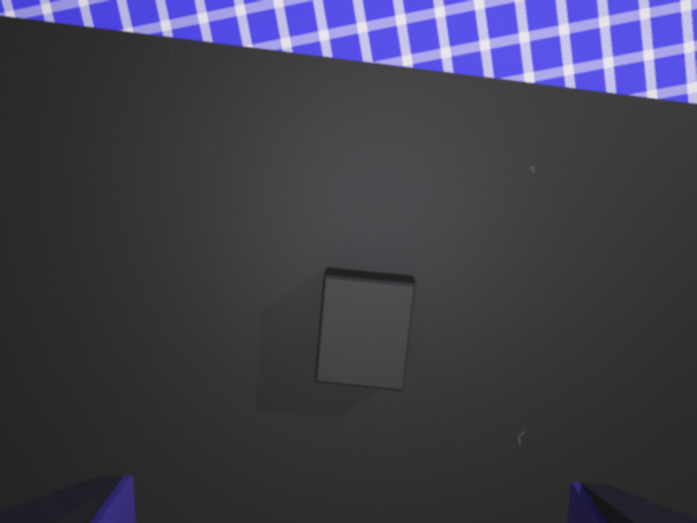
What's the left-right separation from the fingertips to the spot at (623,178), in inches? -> Right by 3.5 inches
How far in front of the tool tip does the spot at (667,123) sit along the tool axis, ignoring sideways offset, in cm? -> 8.9 centimetres
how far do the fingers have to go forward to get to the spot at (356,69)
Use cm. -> 9.2 centimetres
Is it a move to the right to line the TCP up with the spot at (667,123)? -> Yes
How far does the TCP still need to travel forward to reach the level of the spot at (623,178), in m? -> 0.089 metres
